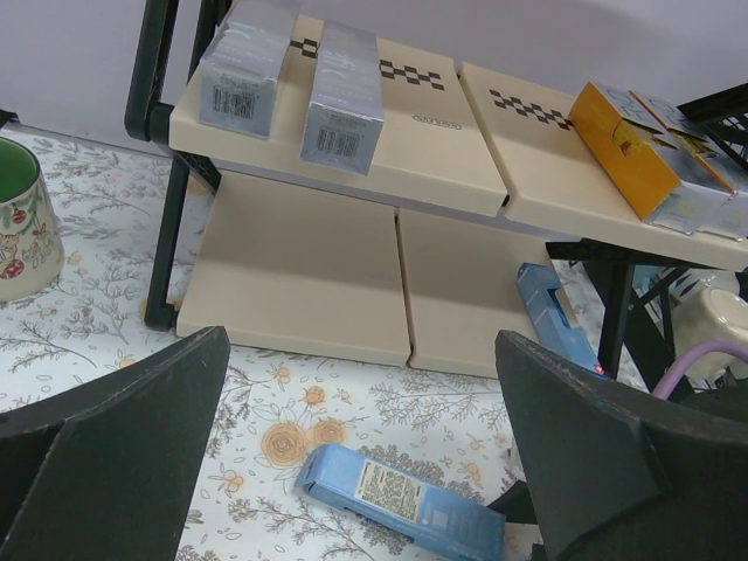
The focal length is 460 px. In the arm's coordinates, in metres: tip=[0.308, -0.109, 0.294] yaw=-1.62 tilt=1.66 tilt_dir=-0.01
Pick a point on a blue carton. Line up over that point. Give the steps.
Blue carton: at (445, 523)
Where the gripper would land: below the image
Error right in the image ~ 0.141 m
Error up in the image ~ 0.030 m
Image right, in the arm's axes = (cos(yaw), sin(yaw)) = (cos(-1.62), sin(-1.62)) = (-0.049, -0.999)
Image up, in the arm's axes = (-sin(yaw), cos(yaw)) = (0.999, -0.049)
Move = error right * image right + error up * image up = 0.141 * (-0.049, -0.999) + 0.030 * (0.999, -0.049) = (0.023, -0.142) m
Target = tip + move = (0.308, -0.109) + (0.023, -0.142) = (0.331, -0.251) m
Distance to move = sqrt(0.023**2 + (-0.142)**2) = 0.144 m
Lined up already (within 0.02 m)? 0.144 >= 0.02, so no
